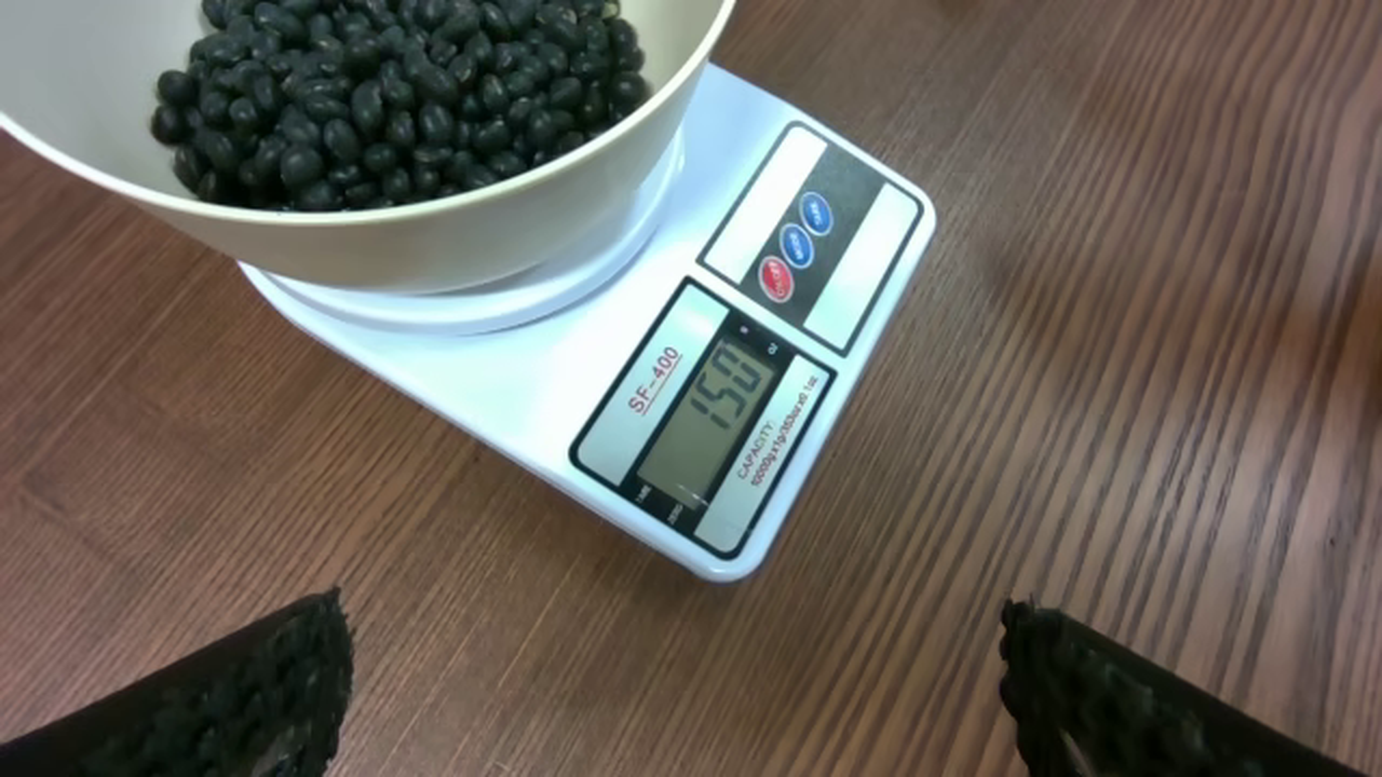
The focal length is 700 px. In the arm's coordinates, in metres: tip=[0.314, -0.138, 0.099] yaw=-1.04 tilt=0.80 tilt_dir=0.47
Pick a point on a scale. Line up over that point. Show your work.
Scale: at (651, 365)
Going straight down, the gripper lands at: (666, 638)
Error right in the picture ≈ -0.007 m
Error up in the picture ≈ 0.076 m
Picture right, in the arm's axes = (cos(yaw), sin(yaw)) = (cos(-1.04), sin(-1.04)) = (0.506, -0.862)
Picture up, in the arm's axes = (-sin(yaw), cos(yaw)) = (0.862, 0.506)
Move = error right * picture right + error up * picture up = -0.007 * (0.506, -0.862) + 0.076 * (0.862, 0.506) = (0.062, 0.044) m
Target = tip + move = (0.314, -0.138) + (0.062, 0.044) = (0.376, -0.094) m
Distance to move = sqrt(0.062^2 + 0.044^2) = 0.076 m
Already lined up (within 0.02 m)? 0.076 >= 0.02, so no
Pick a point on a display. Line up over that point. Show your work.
Display: at (698, 439)
Going straight down, the gripper lands at: (666, 638)
Error right in the picture ≈ 0.008 m
Error up in the picture ≈ 0.055 m
Picture right, in the arm's axes = (cos(yaw), sin(yaw)) = (cos(-1.04), sin(-1.04)) = (0.506, -0.862)
Picture up, in the arm's axes = (-sin(yaw), cos(yaw)) = (0.862, 0.506)
Move = error right * picture right + error up * picture up = 0.008 * (0.506, -0.862) + 0.055 * (0.862, 0.506) = (0.051, 0.021) m
Target = tip + move = (0.314, -0.138) + (0.051, 0.021) = (0.365, -0.117) m
Distance to move = sqrt(0.051^2 + 0.021^2) = 0.055 m
Already lined up (within 0.02 m)? 0.055 >= 0.02, so no
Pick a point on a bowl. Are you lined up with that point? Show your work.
Bowl: at (89, 50)
Going straight down, the gripper lands at: (666, 638)
Error right in the picture ≈ -0.144 m
Error up in the picture ≈ 0.132 m
Picture right, in the arm's axes = (cos(yaw), sin(yaw)) = (cos(-1.04), sin(-1.04)) = (0.506, -0.862)
Picture up, in the arm's axes = (-sin(yaw), cos(yaw)) = (0.862, 0.506)
Move = error right * picture right + error up * picture up = -0.144 * (0.506, -0.862) + 0.132 * (0.862, 0.506) = (0.041, 0.191) m
Target = tip + move = (0.314, -0.138) + (0.041, 0.191) = (0.355, 0.053) m
Distance to move = sqrt(0.041^2 + 0.191^2) = 0.195 m
Lined up (within 0.02 m)? 0.195 >= 0.02, so no
